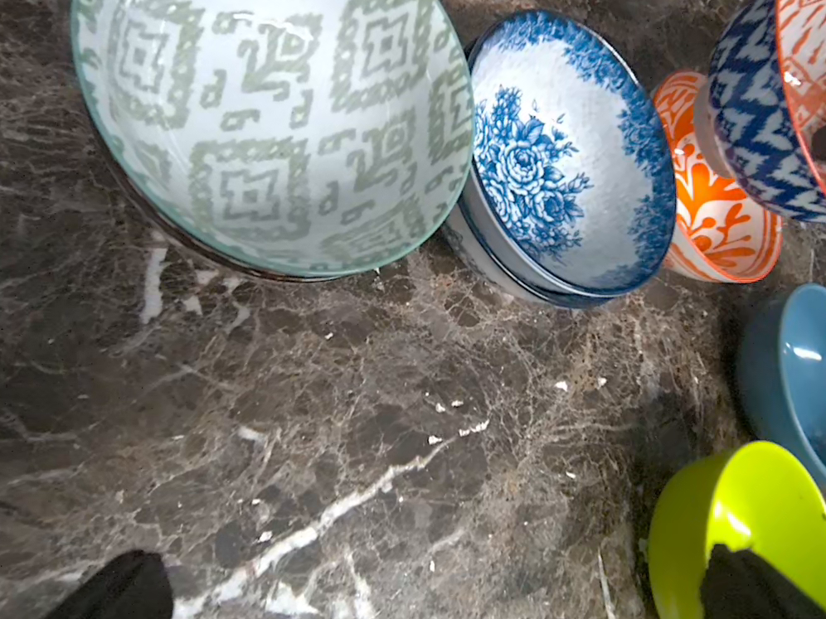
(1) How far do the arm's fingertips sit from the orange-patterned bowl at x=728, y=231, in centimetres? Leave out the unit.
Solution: 27.3
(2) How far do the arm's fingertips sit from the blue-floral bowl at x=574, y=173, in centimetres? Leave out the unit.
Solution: 21.5
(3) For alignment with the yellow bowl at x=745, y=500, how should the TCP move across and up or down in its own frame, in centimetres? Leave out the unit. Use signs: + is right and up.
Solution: (16.6, -15.4)
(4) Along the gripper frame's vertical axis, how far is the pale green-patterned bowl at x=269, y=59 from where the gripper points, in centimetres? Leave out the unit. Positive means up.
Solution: 5.7
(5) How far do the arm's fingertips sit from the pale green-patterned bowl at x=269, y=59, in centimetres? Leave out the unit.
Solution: 17.2
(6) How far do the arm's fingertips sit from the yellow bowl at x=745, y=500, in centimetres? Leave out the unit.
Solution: 27.1
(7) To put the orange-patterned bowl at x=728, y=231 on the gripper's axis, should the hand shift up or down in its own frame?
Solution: down
